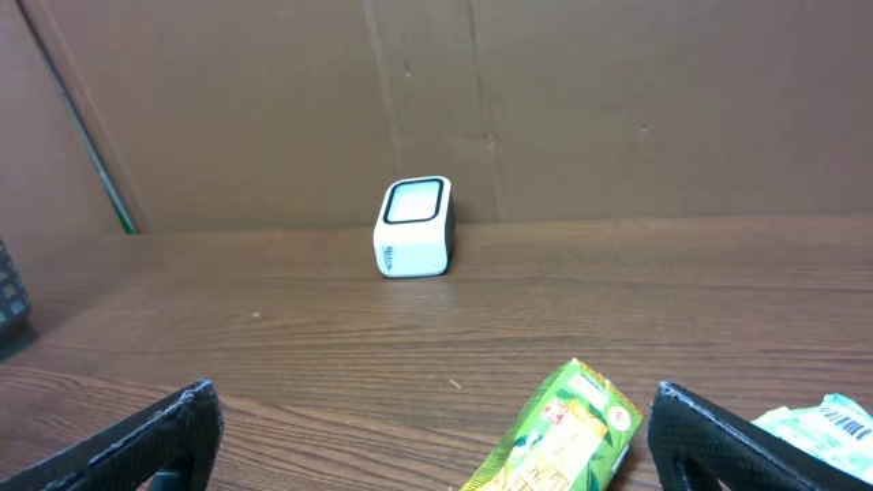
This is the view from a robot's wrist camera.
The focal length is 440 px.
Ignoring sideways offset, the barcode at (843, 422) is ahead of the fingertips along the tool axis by 11 cm.
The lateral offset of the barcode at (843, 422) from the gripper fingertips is 23 cm to the right.
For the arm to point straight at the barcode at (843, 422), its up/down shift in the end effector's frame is 12 cm down.
